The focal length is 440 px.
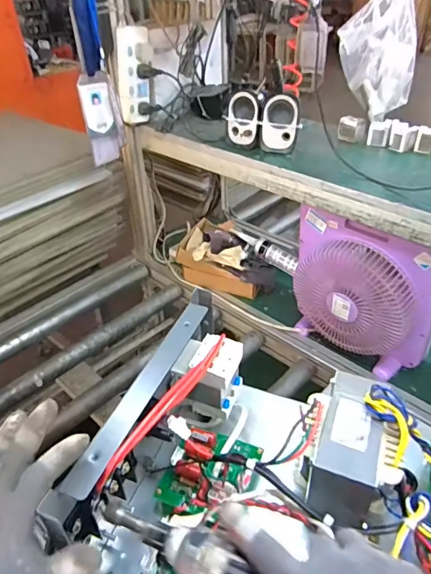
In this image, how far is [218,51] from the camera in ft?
4.100

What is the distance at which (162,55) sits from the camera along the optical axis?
1066 millimetres

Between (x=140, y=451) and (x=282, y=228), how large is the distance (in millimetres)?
1251

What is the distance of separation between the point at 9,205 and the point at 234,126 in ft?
1.880

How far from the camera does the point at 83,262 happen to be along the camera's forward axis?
137.6 cm

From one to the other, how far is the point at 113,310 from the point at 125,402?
111.1 cm

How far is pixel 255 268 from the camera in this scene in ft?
3.945

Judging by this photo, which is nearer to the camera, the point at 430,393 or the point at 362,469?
the point at 362,469

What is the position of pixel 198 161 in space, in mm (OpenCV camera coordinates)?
(-40, -294, 1034)

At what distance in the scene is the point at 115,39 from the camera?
1.009 m

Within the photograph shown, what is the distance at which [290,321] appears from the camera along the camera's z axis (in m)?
1.160

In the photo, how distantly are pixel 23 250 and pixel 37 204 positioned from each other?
0.133 meters

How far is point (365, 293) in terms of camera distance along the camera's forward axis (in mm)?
869

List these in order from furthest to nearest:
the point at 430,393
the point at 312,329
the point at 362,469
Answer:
1. the point at 312,329
2. the point at 430,393
3. the point at 362,469

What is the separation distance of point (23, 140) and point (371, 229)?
991 millimetres

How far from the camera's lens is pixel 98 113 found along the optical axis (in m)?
0.908

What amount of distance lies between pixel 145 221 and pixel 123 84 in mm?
396

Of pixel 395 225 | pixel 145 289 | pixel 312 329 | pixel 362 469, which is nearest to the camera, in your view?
pixel 362 469

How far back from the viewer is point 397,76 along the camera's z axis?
0.993m

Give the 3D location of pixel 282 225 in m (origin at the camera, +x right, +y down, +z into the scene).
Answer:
(0.246, -0.227, 1.636)

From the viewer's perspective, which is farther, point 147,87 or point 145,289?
point 145,289

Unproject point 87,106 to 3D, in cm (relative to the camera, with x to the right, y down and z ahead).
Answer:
(-25.6, -36.2, 88.7)

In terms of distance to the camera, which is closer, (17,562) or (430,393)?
(17,562)
